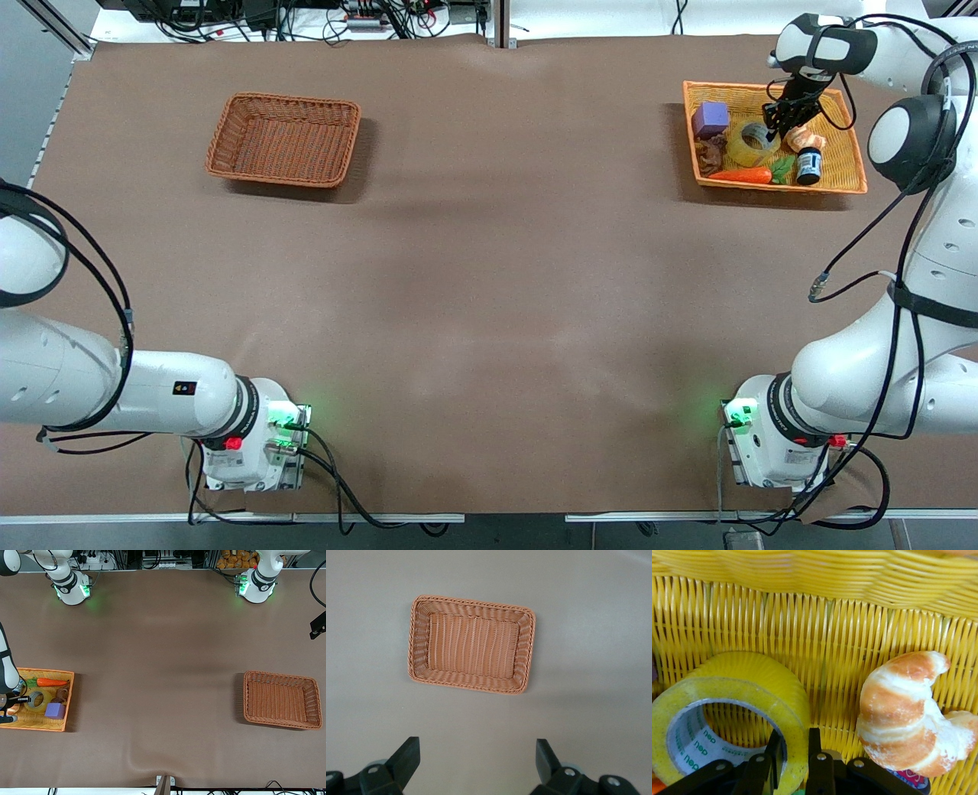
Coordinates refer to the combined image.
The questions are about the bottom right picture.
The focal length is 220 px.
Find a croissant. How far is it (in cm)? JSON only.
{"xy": [912, 715], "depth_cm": 13.8}
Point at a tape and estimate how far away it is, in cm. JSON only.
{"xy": [724, 715], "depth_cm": 18.8}
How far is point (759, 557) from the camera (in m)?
0.106
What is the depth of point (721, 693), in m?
0.120
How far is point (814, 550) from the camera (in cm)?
9.7
